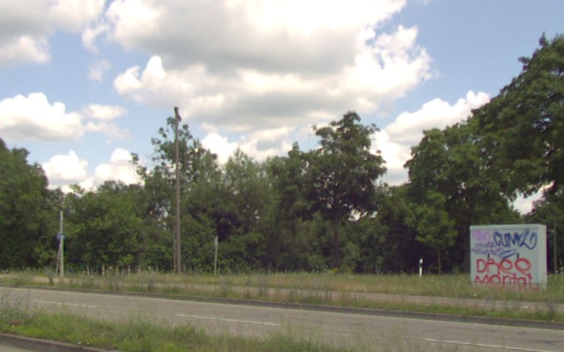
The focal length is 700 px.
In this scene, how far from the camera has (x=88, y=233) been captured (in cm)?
4418

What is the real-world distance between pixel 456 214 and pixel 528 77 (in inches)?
955

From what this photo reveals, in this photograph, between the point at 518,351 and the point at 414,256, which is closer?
the point at 518,351

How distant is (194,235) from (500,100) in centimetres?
2020

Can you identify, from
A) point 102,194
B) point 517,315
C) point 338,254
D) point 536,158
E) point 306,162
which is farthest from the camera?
point 338,254

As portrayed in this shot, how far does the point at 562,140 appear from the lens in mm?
36357

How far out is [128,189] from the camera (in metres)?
59.7

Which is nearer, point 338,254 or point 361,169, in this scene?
point 361,169

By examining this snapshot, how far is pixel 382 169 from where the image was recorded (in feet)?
136

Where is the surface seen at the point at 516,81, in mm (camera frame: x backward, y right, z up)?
(-41708, 13626, 5325)

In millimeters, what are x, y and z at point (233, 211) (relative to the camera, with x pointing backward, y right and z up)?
(-46412, -3278, -2363)

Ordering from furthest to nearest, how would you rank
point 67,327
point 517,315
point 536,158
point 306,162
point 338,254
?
point 338,254 > point 306,162 > point 536,158 > point 517,315 > point 67,327

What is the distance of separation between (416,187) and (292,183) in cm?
2488

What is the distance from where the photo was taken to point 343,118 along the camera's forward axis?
138 feet

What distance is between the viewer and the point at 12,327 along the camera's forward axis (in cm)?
986

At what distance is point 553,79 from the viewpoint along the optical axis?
38.4 metres

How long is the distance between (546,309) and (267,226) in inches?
1303

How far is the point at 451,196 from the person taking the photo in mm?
60026

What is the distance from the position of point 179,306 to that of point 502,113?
2953cm

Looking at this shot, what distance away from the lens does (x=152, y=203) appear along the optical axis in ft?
179

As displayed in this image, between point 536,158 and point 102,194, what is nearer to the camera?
point 536,158

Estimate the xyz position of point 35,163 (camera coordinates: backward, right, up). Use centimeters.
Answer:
(-5406, -1938, 93)

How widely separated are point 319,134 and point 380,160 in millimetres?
4063
